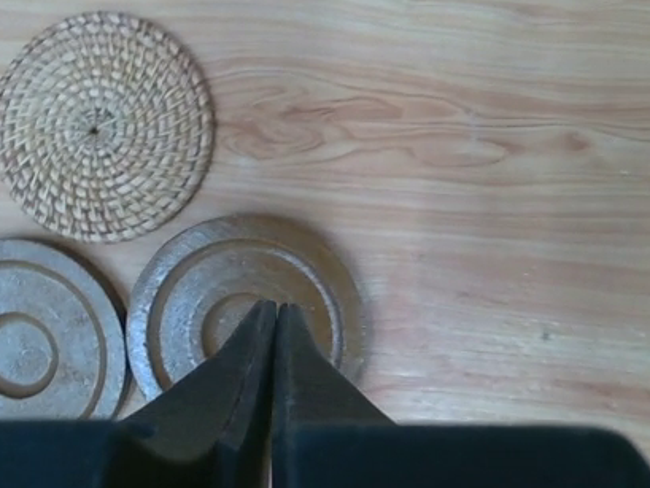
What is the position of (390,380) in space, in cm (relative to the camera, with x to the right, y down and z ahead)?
(3.0, 6.3, 28.8)

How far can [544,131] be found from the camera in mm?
282

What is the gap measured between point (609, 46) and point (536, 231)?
0.292 ft

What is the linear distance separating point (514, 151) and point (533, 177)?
1.4cm

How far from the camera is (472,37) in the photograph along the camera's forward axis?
0.923ft

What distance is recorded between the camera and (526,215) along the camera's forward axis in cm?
28.3

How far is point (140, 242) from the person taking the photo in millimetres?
292

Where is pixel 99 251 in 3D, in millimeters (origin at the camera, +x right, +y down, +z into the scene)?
(-108, 4, 292)

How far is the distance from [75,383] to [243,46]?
0.178 m

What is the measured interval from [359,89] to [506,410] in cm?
16.2

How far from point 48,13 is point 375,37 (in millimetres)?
156

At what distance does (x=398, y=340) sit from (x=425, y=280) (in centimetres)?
3.0

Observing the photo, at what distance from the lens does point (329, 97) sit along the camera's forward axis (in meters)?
0.284

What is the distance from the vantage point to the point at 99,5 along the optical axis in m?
0.285

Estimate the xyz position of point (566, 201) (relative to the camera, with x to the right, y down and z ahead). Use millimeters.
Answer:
(109, -19, 283)

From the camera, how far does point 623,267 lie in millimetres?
283

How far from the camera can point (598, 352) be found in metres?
0.284

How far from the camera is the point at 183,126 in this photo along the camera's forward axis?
28.5cm
